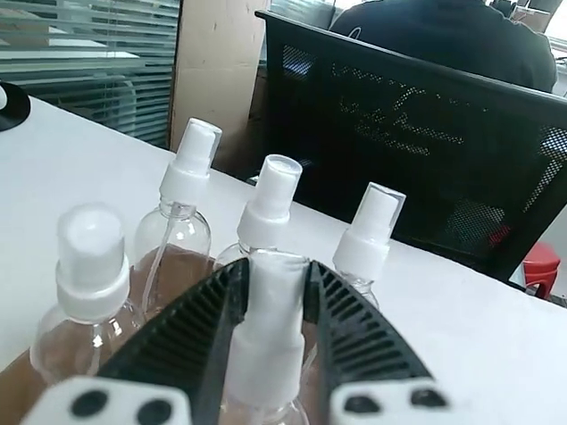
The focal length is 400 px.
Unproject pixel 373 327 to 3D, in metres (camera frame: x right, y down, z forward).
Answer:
(0.022, 0.028, 0.099)

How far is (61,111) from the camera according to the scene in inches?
19.38

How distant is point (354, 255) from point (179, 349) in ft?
0.359

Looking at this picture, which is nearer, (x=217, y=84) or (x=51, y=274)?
(x=51, y=274)

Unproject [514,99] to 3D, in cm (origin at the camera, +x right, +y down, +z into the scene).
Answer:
(30.0, -14.7, 51.9)

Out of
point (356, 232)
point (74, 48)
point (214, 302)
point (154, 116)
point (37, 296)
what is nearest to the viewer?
point (214, 302)

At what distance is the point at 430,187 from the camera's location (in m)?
0.631

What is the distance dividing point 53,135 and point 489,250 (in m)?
0.632

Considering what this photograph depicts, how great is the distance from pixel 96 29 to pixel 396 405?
3.446 feet

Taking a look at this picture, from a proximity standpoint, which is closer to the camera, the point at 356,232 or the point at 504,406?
the point at 356,232

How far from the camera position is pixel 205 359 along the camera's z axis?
91 mm

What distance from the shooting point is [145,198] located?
1.212 feet

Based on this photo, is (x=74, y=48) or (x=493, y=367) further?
(x=74, y=48)

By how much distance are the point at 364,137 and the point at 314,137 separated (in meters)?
0.085

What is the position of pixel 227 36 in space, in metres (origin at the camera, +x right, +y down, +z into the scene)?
(-0.170, -0.535, 1.229)

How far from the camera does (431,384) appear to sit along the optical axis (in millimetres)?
78

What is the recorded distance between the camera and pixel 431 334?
0.297 metres

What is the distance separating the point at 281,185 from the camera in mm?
179

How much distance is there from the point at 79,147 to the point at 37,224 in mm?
143

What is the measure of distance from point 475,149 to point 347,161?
0.632 feet

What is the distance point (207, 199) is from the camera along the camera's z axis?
39.1 centimetres

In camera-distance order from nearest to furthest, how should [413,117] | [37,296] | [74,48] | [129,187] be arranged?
[37,296] → [129,187] → [413,117] → [74,48]

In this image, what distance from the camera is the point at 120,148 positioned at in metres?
0.444
